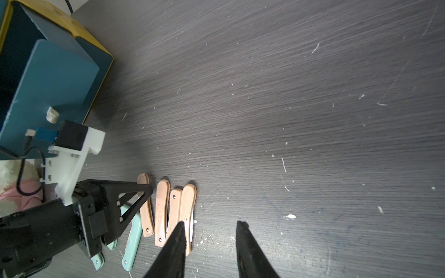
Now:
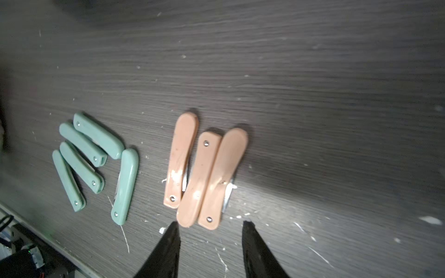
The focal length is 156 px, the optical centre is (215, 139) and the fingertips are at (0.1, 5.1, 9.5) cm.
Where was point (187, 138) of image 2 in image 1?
[164, 196]
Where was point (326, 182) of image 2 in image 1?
[240, 206]
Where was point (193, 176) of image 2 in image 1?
[170, 219]
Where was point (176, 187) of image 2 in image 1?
[161, 230]
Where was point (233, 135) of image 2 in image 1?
[187, 189]
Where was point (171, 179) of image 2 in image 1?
[158, 225]
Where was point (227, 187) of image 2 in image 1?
[190, 222]
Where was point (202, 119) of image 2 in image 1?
[171, 182]
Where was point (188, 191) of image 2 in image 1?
[168, 231]
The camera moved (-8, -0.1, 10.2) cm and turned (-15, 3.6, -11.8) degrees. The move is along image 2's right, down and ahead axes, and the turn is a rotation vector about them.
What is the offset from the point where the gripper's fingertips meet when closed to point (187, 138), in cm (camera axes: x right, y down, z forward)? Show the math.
In image 1: (164, 196)
Lens distortion: small
Corrected for the turn = (164, 196) rotated by (15, -3.6, 11.8) degrees = (149, 142)
Shift in x = 149 - 187 = -38 px
Pixels from centre = 149 - 215 = -66 px
Depth = (focal length * move right - pixels from centre * move ahead) / shift = (156 * (-8) - (-66) * 10.2) / (-38) = (-1248 - (-673.2)) / (-38) = -574.8 / (-38) = 15.1 cm
Right of the camera = (x - centre x) * depth / focal length = (187 - 215) * 15.1 / 156 = -2.7 cm
Down from the camera = (y - centre y) * depth / focal length = (138 - 139) * 15.1 / 156 = -0.1 cm
From the fingertips = (right, down, depth) - fingertips = (-2.7, -0.1, 15.1) - (0.1, 5.1, 9.5) = (-2.8, -5.2, 5.6) cm
Between the fingers? no
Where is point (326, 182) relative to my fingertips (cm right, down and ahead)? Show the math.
In image 1: (240, 206)
Lens distortion: small
Corrected for the turn = (240, 206) rotated by (15, -3.6, 11.8) degrees = (220, 164)
Shift in x = 220 - 326 = -106 px
Pixels from centre = 220 - 215 = 5 px
Depth = (focal length * move right - pixels from centre * move ahead) / shift = (156 * (-8) - 5 * 10.2) / (-106) = (-1248 - 51) / (-106) = -1299 / (-106) = 12.3 cm
Right of the camera: about 8.8 cm
Down from the camera: about 3.2 cm
From the fingertips = (right, down, depth) - fingertips = (8.8, 3.2, 12.3) - (0.1, 5.1, 9.5) = (8.7, -1.9, 2.8) cm
Between the fingers? no
